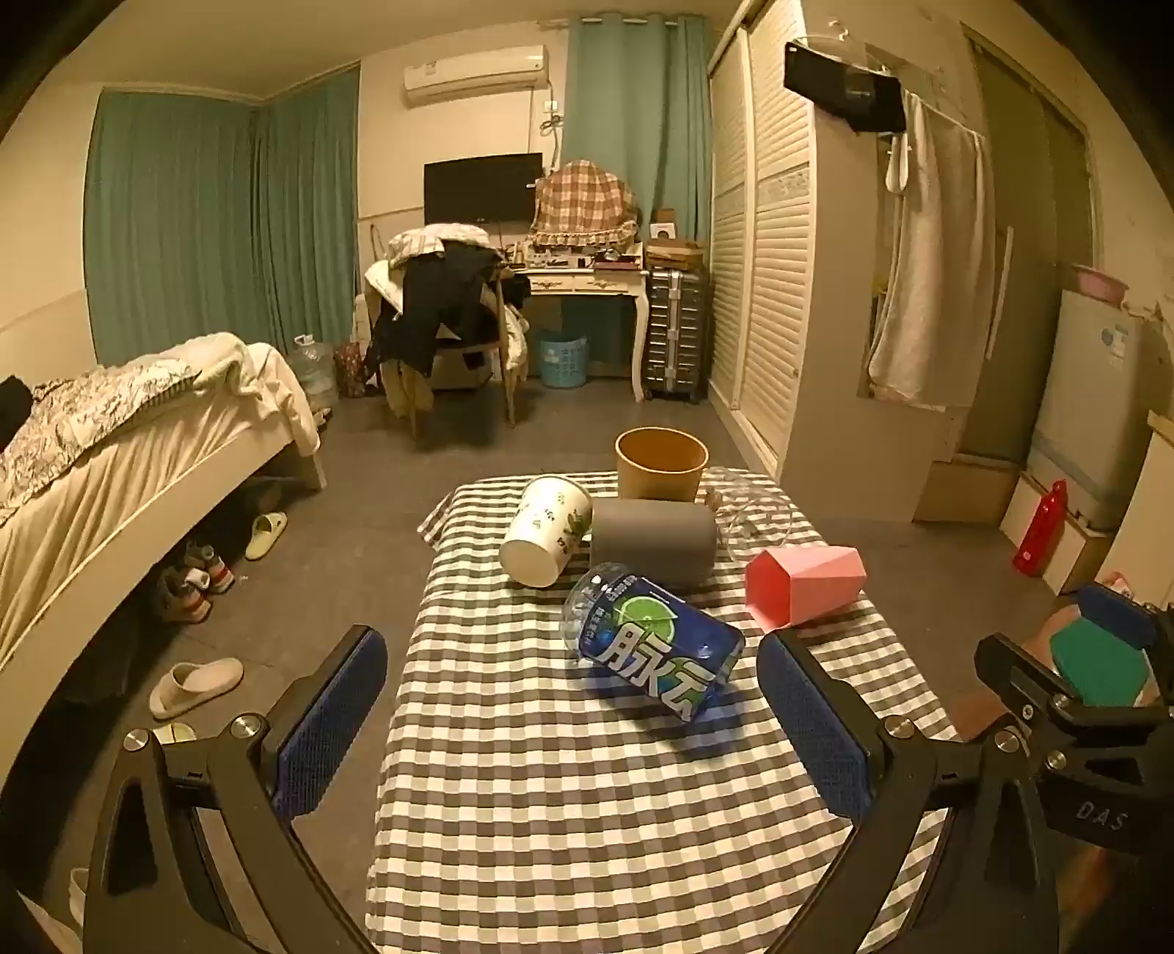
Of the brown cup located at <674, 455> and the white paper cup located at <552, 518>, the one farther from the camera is the brown cup.
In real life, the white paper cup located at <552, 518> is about 9.9 centimetres long.
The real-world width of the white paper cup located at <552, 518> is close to 5.7 centimetres.
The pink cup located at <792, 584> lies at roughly 29.5 centimetres from the camera.
